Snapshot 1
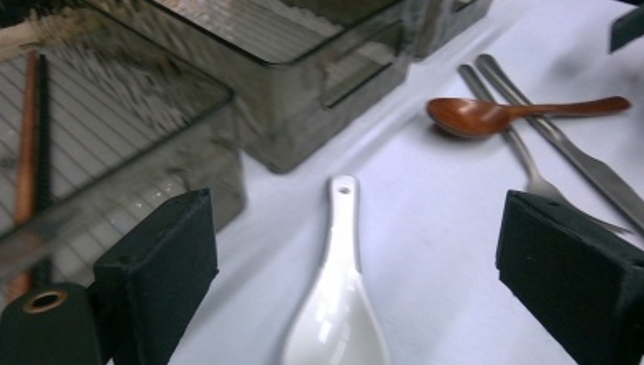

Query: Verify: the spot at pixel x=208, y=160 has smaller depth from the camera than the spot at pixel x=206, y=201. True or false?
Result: False.
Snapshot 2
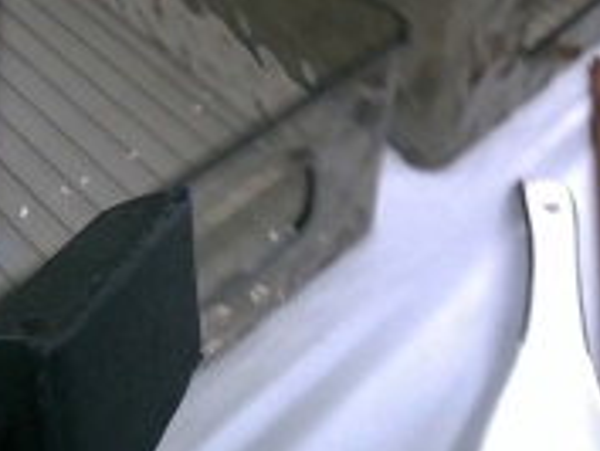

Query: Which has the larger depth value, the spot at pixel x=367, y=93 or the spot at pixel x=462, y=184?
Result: spot at pixel x=462, y=184
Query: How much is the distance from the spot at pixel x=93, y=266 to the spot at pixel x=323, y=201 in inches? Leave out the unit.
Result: 4.4
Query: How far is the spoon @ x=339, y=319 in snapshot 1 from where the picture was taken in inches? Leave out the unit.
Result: 6.3
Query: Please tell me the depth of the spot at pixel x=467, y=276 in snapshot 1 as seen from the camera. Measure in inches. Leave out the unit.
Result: 7.4
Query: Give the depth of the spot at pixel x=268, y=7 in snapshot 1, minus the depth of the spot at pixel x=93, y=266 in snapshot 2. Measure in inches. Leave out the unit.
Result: 11.0
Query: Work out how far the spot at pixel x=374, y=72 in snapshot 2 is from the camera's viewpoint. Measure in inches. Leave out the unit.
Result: 6.5
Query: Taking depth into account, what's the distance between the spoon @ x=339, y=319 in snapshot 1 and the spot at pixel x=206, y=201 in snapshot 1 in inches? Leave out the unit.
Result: 3.8
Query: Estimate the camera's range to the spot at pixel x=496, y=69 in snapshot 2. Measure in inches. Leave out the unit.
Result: 8.7
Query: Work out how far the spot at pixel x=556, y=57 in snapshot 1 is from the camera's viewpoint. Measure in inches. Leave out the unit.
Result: 13.1
